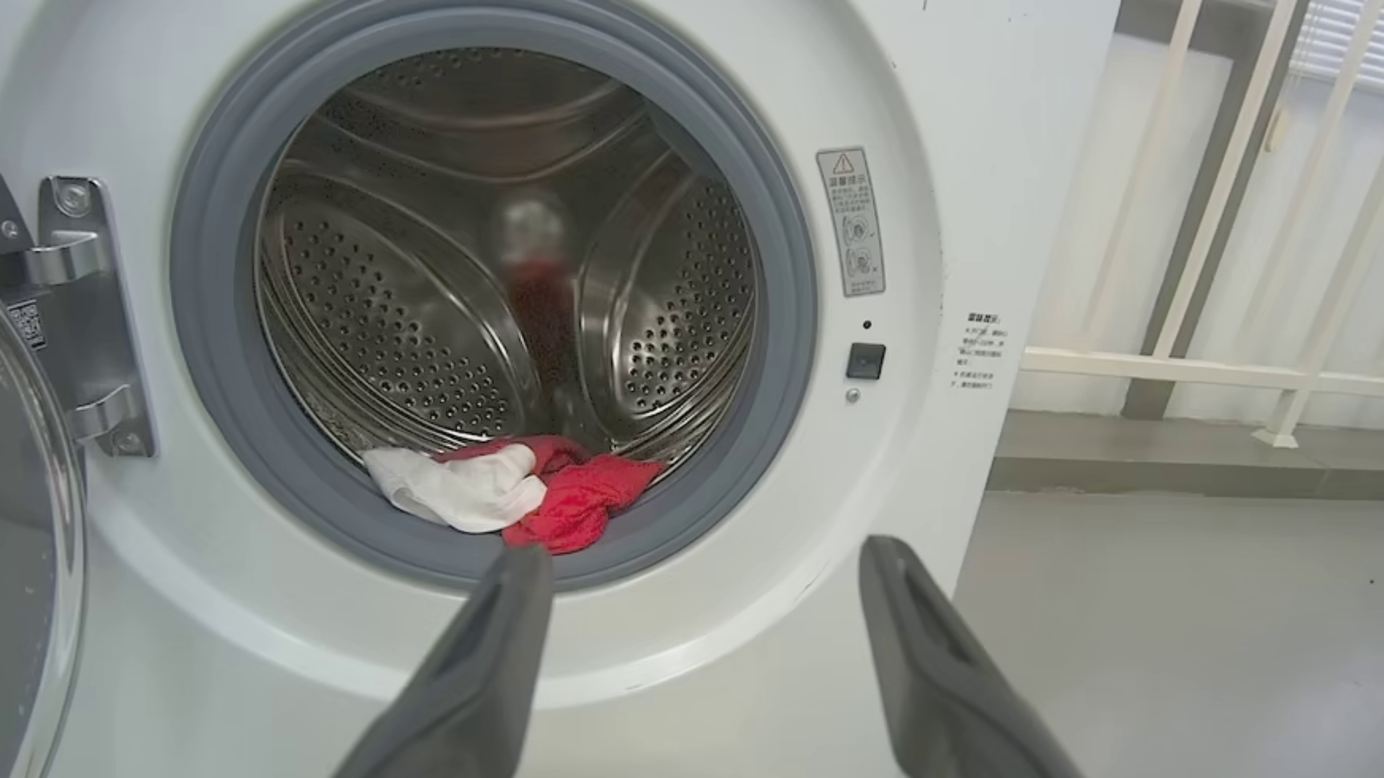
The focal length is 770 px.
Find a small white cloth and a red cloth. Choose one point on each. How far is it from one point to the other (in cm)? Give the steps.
Small white cloth: at (472, 494), depth ≈ 51.5 cm
Red cloth: at (592, 481), depth ≈ 52.5 cm
Difference across the image ≈ 8.0 cm
Depth difference = 52.5 − 51.5 = 1.0 cm
Total distance = √(difference across the image² + depth difference²) = √(8.0² + 1.0²) = 8.1 cm
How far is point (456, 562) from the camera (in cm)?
47.5
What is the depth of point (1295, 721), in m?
0.951
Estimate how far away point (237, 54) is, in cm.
33.4
